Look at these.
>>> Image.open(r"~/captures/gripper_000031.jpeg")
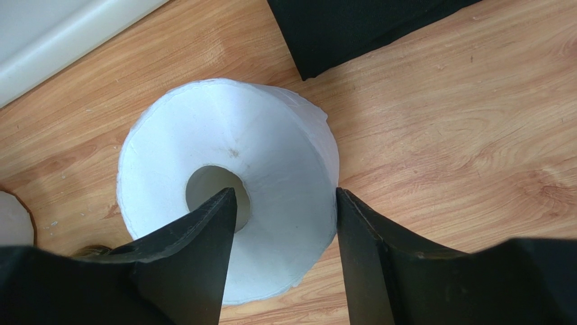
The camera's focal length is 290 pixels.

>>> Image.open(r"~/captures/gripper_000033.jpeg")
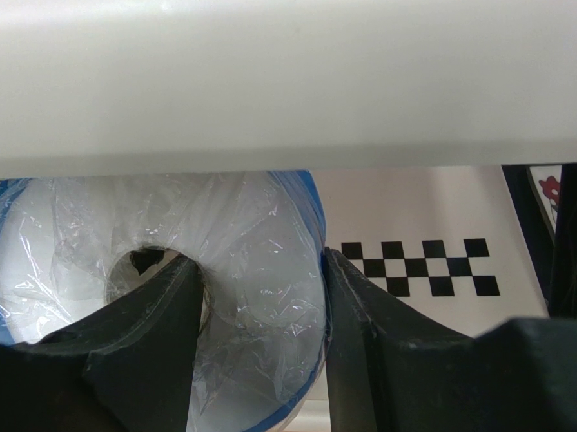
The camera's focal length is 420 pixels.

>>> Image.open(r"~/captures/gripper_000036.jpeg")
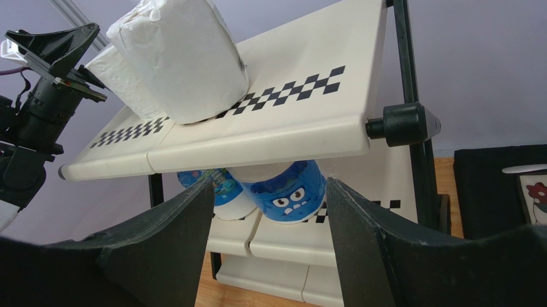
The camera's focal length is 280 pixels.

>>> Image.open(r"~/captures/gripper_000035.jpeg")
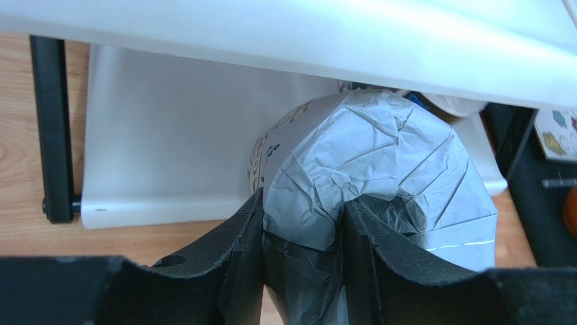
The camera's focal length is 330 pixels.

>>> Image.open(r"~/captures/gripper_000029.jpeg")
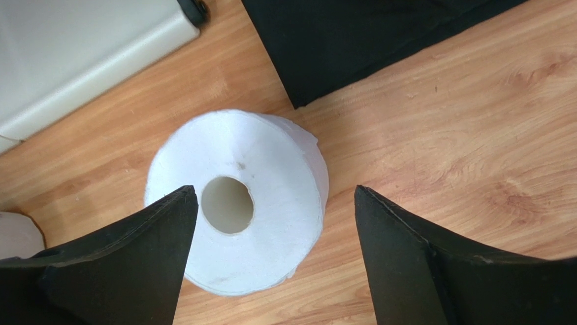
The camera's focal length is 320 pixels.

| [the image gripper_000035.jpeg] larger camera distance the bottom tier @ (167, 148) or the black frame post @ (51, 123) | The bottom tier. |
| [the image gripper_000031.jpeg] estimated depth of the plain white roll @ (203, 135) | 13.4 cm. |
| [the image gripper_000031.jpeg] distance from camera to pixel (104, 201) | 27.6 cm. |
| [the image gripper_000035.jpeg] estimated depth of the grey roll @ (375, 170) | 12.3 cm. |
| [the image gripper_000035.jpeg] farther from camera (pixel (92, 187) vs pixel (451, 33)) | Pixel (92, 187). |
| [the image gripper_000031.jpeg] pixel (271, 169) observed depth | 13.1 cm. |
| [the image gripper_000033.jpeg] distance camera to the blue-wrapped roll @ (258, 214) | 12.1 cm. |
